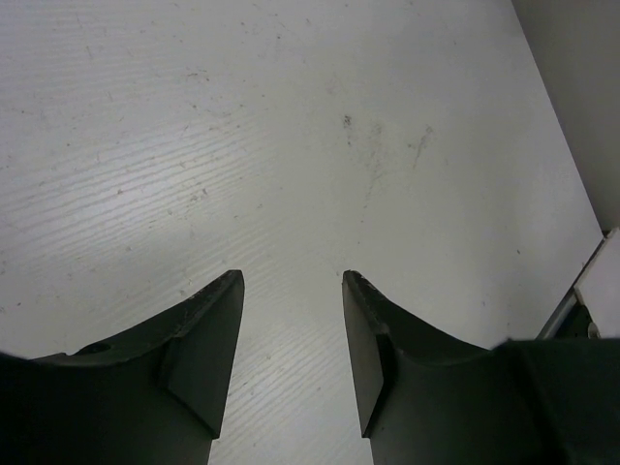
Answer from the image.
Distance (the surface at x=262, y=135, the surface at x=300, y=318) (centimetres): 11.9
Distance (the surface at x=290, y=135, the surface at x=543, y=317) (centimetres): 34.2
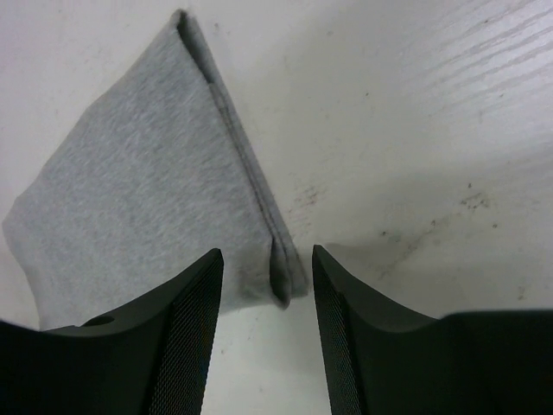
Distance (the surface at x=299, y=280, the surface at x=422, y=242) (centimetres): 6.4
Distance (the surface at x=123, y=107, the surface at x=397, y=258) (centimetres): 19.7
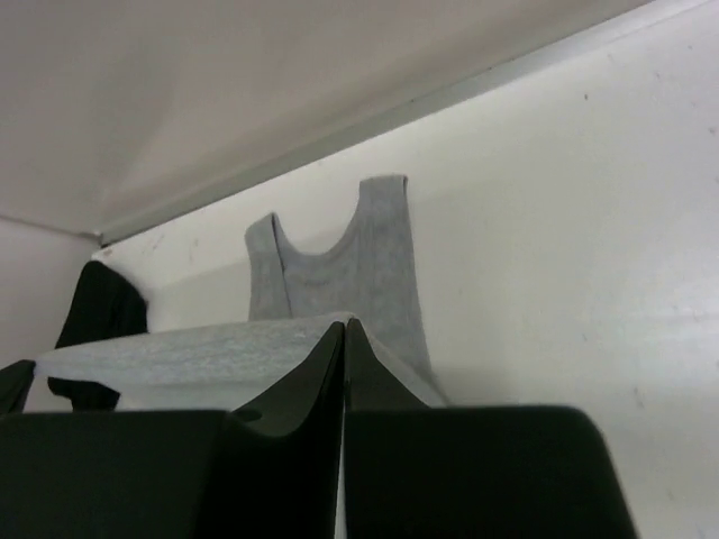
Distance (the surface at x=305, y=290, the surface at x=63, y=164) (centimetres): 34.8
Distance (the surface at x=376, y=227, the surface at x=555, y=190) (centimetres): 15.2
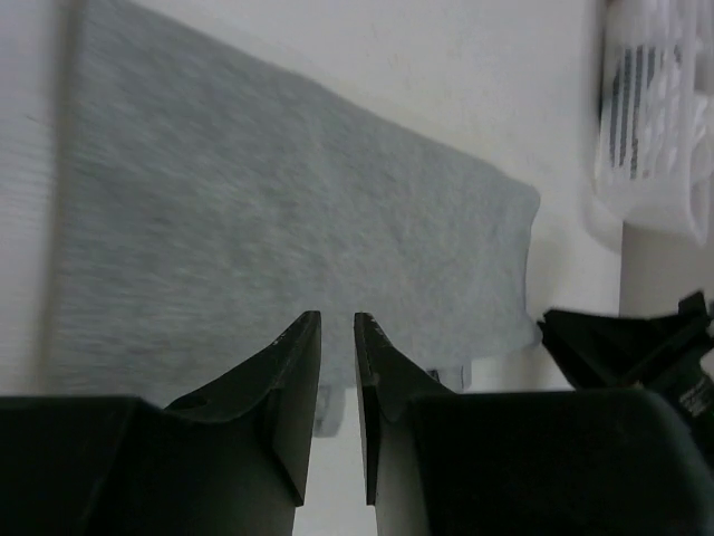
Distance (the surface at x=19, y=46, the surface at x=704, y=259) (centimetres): 83.5
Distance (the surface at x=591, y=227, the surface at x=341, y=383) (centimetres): 47.5
